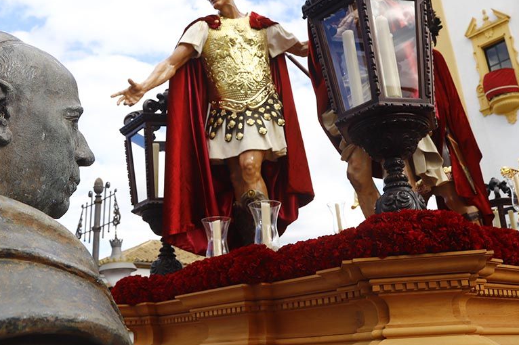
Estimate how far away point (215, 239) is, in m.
2.703
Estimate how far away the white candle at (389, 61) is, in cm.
208.0
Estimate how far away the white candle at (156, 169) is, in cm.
343.2
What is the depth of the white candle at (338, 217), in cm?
295.3
